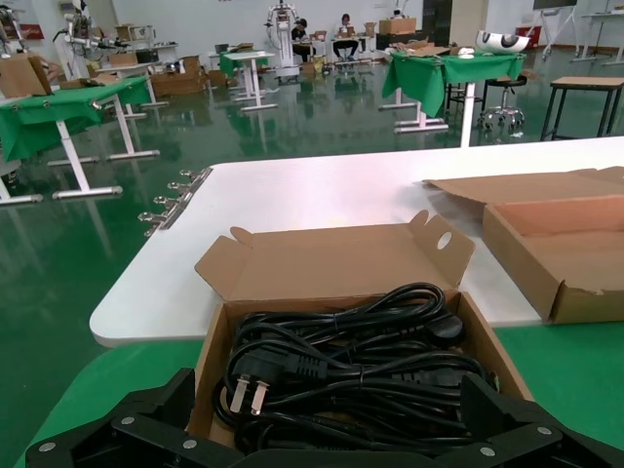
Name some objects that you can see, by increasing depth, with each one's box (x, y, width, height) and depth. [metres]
1. black power cable: [213, 283, 282, 173]; 0.291 m
2. green cloth: [495, 324, 129, 125]; 0.324 m
3. green cloth: [30, 341, 173, 105]; 0.370 m
4. open cardboard box: [188, 212, 343, 235]; 0.441 m
5. open cardboard box: [484, 195, 140, 129]; 0.450 m
6. wooden stool: [541, 77, 83, 64]; 2.214 m
7. green cloth: [0, 76, 150, 86]; 2.636 m
8. green cloth: [383, 52, 142, 64]; 2.638 m
9. open cardboard box: [379, 18, 38, 16]; 4.219 m
10. green cloth: [219, 52, 49, 26]; 5.128 m
11. white robot: [53, 0, 74, 80]; 5.353 m
12. white robot: [265, 0, 34, 83]; 5.982 m

